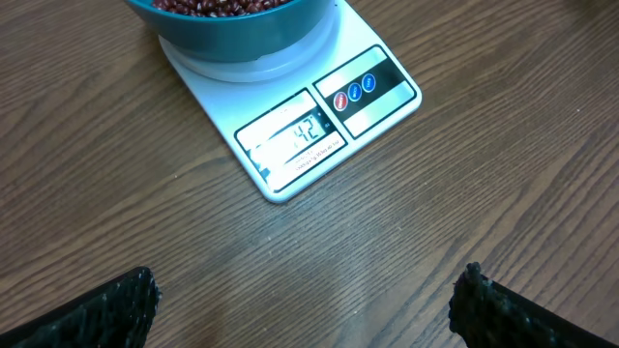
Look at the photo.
Query: I'm wondering how far the surface at x=140, y=28 is from the surface at x=325, y=197.
Result: About 22.6 cm.
Query: How far is it from the surface at x=103, y=133 over to the surface at x=513, y=126?
Result: About 34.0 cm.
Query: Let me check the distance from the surface at x=504, y=194 to the surface at x=537, y=134.
Result: About 6.5 cm.
Query: How far away from the viewer does the surface at x=513, y=126 sit?
Result: About 26.7 cm.
